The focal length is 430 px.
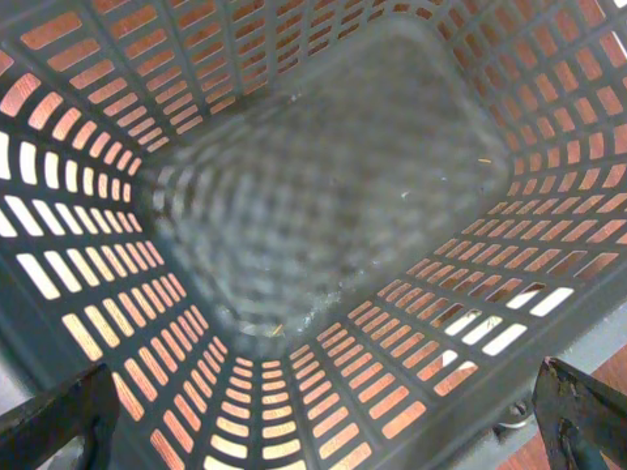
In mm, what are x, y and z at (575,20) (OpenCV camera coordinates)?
(198, -163, 311)

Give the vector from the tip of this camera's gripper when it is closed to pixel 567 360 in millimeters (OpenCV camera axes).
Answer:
(114, 24, 94)

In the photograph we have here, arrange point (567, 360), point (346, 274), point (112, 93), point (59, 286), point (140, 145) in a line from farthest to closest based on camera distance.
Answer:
point (346, 274) > point (140, 145) > point (112, 93) > point (59, 286) > point (567, 360)

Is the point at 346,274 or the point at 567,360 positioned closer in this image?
the point at 567,360

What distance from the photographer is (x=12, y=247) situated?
0.201 m

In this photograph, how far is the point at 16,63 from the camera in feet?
0.720

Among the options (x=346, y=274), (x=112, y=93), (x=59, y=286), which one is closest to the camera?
(x=59, y=286)

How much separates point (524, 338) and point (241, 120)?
33.6cm

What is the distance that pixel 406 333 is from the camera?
0.302 metres

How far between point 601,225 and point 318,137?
270mm

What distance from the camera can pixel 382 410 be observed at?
230 mm

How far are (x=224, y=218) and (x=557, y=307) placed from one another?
0.312 meters

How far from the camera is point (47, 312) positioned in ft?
0.614

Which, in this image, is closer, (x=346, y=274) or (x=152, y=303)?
(x=152, y=303)

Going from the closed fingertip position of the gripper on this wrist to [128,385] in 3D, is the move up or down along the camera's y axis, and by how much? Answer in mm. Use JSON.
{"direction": "down", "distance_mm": 43}

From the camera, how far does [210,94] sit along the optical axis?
38.6 cm

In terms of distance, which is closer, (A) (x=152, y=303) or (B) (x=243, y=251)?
(A) (x=152, y=303)

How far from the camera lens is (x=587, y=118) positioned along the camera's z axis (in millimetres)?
340

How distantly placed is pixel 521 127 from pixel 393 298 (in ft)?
0.722

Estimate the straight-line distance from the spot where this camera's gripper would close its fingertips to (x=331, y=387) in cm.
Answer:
21.3

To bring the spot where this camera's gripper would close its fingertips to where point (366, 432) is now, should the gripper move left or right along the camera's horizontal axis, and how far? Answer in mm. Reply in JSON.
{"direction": "right", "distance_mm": 25}

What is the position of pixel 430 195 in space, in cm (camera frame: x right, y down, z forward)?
(12.6, -4.3, 45.2)

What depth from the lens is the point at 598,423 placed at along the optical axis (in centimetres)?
7.1

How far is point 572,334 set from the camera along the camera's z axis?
0.625 ft

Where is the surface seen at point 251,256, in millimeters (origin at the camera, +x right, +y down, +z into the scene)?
(-62, 22, 430)

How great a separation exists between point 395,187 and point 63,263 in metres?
0.315

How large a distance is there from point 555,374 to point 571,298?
0.463ft
